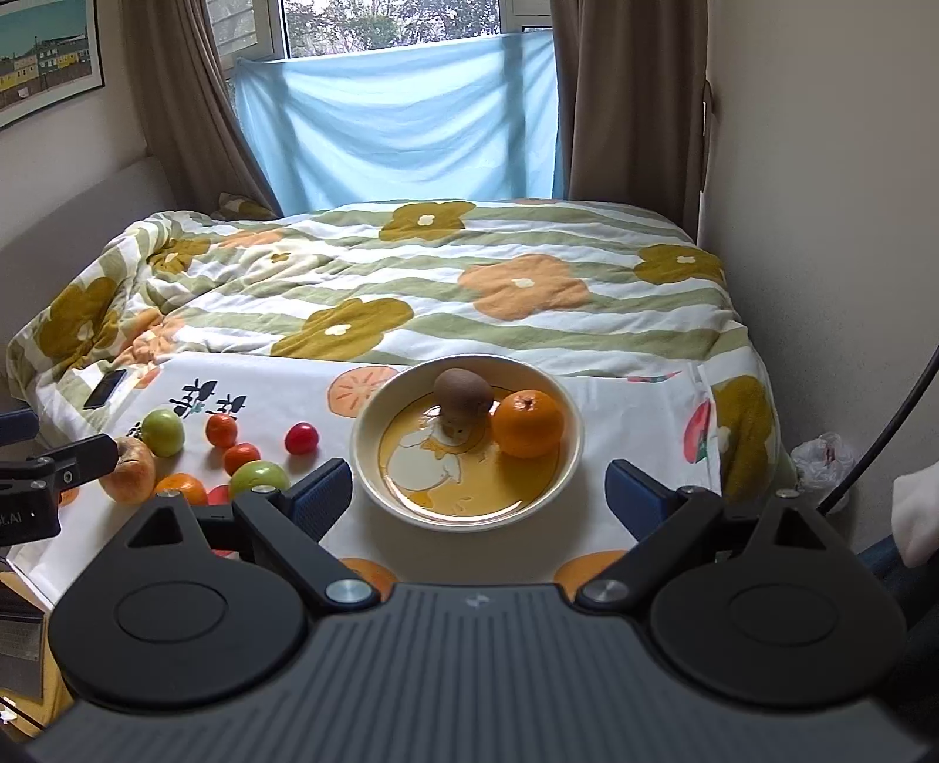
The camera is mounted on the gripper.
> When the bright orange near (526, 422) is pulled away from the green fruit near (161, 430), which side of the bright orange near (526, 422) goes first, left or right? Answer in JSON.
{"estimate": "right"}
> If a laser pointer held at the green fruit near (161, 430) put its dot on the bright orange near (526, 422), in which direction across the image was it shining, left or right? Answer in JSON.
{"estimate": "right"}
